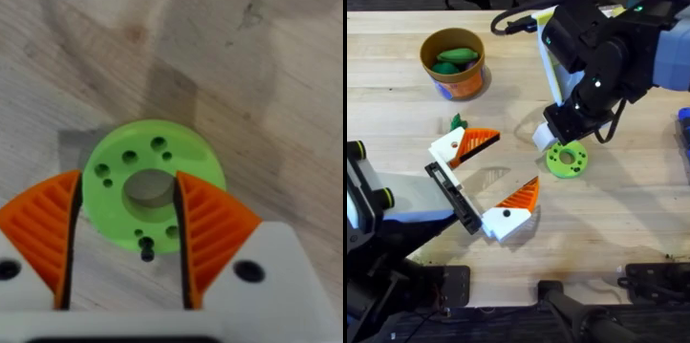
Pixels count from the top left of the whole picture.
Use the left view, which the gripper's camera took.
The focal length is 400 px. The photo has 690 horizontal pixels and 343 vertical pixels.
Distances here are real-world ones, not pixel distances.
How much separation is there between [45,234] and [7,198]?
6.26 inches

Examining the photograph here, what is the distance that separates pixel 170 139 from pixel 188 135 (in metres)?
0.01

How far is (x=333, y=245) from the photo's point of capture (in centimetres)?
29.2

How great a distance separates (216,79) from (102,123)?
0.242 ft

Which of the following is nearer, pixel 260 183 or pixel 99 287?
pixel 260 183

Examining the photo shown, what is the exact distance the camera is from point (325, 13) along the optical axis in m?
0.23

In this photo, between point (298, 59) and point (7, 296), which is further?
point (298, 59)

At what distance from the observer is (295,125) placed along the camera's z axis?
0.25m

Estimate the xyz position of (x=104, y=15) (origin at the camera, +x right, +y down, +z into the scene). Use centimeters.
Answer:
(-3.8, -8.8, 22.1)

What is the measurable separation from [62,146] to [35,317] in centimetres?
17.3

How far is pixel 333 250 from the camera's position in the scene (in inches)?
11.56

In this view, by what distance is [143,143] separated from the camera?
9.23 inches

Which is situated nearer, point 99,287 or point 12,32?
point 12,32

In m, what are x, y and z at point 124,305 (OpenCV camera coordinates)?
(-0.037, 0.104, 0.313)

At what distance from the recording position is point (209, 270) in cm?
12.5

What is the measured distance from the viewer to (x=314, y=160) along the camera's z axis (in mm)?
264

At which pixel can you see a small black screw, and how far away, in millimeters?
(146, 253), 257 millimeters

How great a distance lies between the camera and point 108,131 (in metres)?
0.25
